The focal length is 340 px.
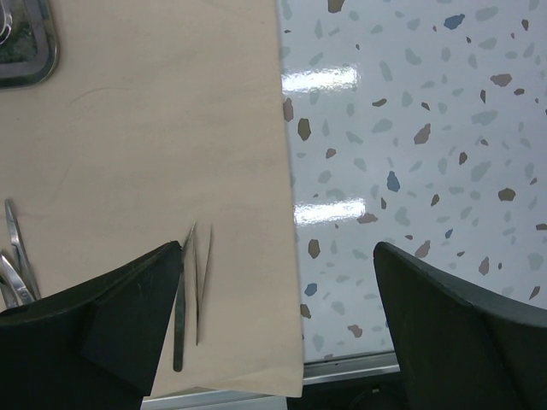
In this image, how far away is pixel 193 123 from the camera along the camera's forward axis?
30.3 centimetres

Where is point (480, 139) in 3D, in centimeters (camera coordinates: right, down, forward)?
(19.7, -7.0, 32.8)

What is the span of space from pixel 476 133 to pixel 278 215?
8.27 inches

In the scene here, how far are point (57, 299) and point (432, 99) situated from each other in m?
0.332

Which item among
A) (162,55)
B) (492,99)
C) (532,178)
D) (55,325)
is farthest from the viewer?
(532,178)

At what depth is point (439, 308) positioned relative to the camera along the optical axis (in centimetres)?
9.0

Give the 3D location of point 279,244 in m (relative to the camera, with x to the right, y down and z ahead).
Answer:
(0.000, 0.034, 0.336)

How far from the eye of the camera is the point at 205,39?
0.946 feet

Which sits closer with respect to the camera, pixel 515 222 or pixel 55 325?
pixel 55 325

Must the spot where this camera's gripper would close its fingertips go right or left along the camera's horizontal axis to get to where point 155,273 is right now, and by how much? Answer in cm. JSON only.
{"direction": "left", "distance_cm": 4.3}

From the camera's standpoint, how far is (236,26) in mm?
288

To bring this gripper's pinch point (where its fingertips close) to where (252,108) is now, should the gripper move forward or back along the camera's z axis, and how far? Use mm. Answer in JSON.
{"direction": "forward", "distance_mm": 155}

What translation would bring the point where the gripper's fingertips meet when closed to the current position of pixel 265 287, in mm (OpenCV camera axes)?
(-14, 61, 196)

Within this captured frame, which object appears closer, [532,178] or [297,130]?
[297,130]

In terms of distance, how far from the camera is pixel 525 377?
60 millimetres

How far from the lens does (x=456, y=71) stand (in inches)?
12.26

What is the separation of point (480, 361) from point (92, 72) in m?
0.334

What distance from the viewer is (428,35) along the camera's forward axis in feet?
0.992

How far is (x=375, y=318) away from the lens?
36.6 centimetres

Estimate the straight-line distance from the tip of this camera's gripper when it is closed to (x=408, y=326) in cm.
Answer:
6.2

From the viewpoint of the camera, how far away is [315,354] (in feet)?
1.220

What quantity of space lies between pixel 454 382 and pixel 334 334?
0.986 feet

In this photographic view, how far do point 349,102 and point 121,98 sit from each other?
0.673ft

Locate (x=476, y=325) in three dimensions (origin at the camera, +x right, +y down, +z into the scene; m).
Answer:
(0.043, 0.025, 0.073)

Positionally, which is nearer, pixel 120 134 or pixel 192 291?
pixel 120 134

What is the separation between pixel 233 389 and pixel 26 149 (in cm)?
31.6

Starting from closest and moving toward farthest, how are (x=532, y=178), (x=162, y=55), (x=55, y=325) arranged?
1. (x=55, y=325)
2. (x=162, y=55)
3. (x=532, y=178)
